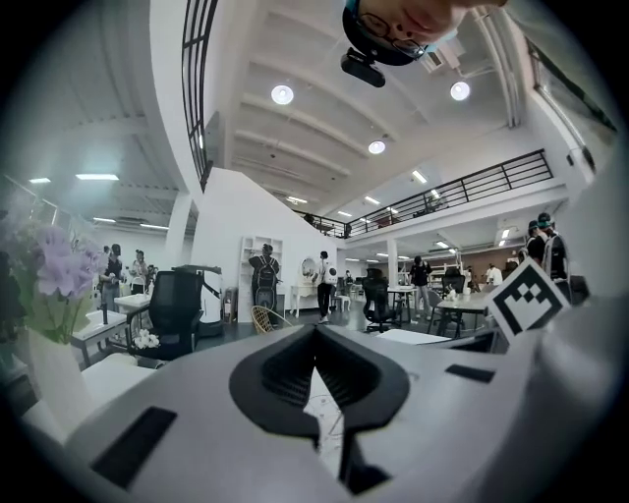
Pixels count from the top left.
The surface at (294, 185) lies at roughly 8955 mm from the camera.
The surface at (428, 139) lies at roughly 4020 mm from the camera.
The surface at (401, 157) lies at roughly 5186 mm from the camera.
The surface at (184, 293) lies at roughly 1176 mm from the camera.
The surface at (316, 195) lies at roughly 10055 mm from the camera.
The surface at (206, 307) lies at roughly 1957 mm from the camera.
